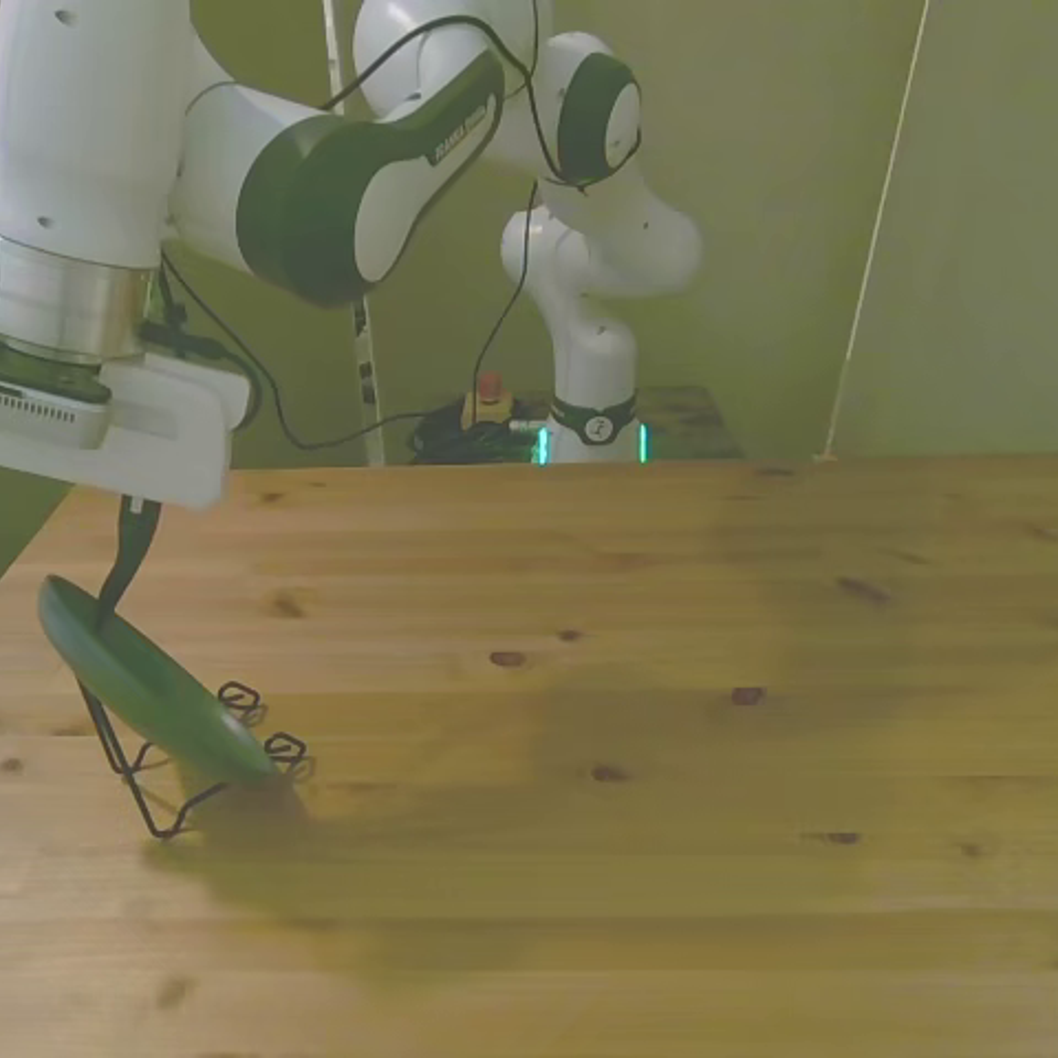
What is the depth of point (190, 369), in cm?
46.5
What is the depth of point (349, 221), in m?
0.43
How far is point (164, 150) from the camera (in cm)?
41.4
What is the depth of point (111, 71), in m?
0.38
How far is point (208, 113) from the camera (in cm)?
44.5
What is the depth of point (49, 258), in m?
0.40
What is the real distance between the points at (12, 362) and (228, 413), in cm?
10.8
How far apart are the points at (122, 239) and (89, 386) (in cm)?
8.3
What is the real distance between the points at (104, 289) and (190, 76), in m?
0.12
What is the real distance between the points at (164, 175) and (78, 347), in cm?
9.5
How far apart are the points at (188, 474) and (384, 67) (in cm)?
32.2
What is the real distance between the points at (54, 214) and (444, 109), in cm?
22.7
